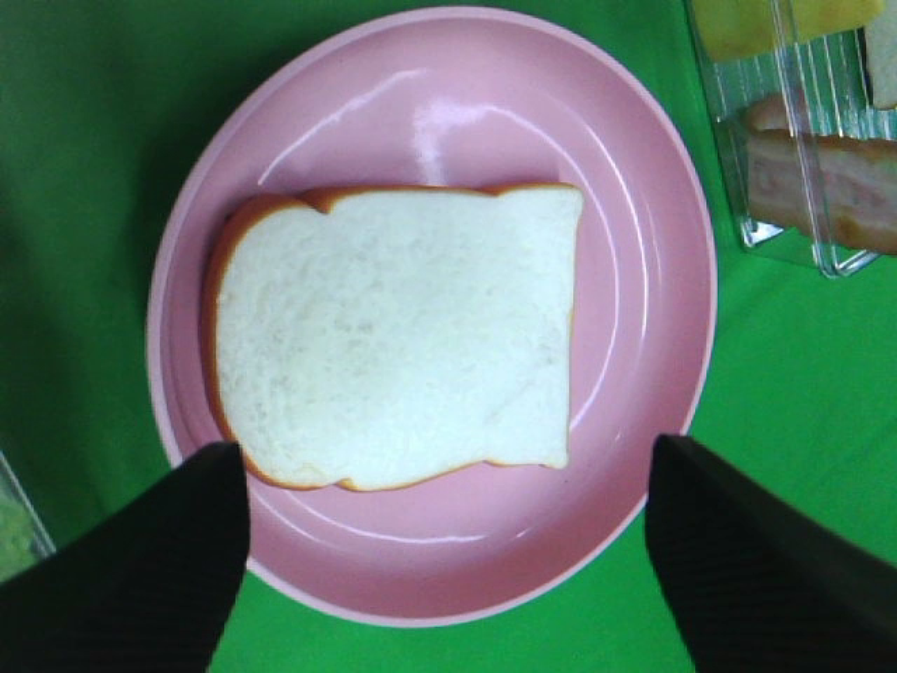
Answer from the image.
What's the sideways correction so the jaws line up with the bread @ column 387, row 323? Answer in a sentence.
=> Laterally, the bread @ column 387, row 323 lies away from the gripper tips by 1.7 centimetres to the left.
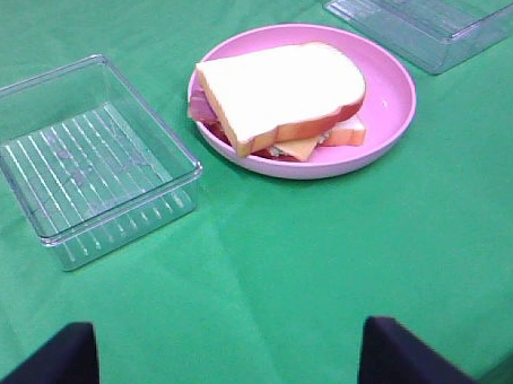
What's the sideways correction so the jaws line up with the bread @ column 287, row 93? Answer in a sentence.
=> Laterally, the bread @ column 287, row 93 lies away from the gripper tips by 5.9 centimetres to the right.
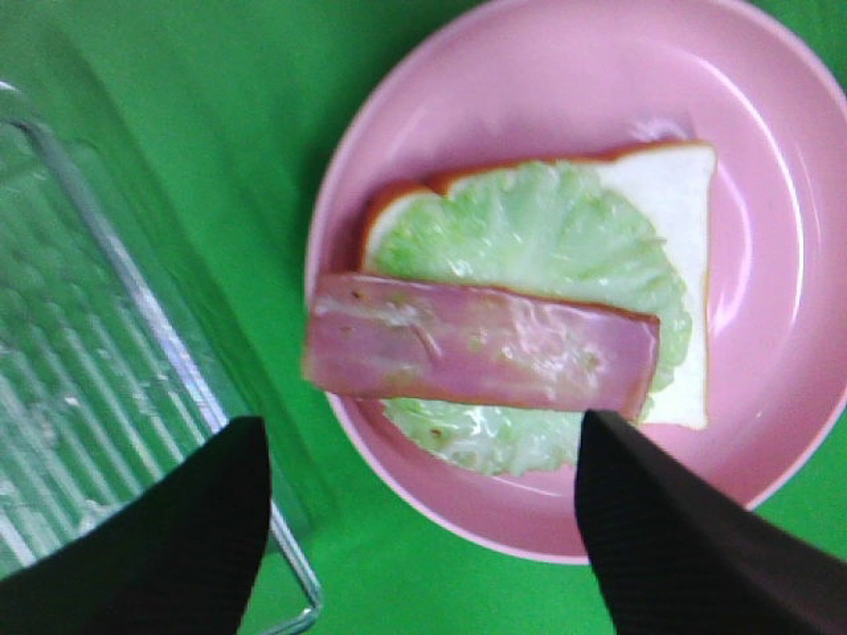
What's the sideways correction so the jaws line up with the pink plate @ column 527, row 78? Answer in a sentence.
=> Laterally, the pink plate @ column 527, row 78 lies away from the gripper tips by 4.0 centimetres to the right.
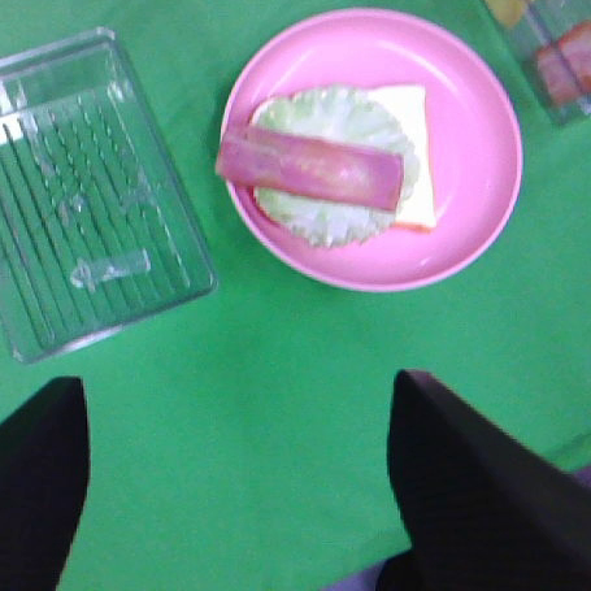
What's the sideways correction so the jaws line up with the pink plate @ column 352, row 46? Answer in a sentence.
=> Laterally, the pink plate @ column 352, row 46 lies away from the gripper tips by 9.1 centimetres to the right.
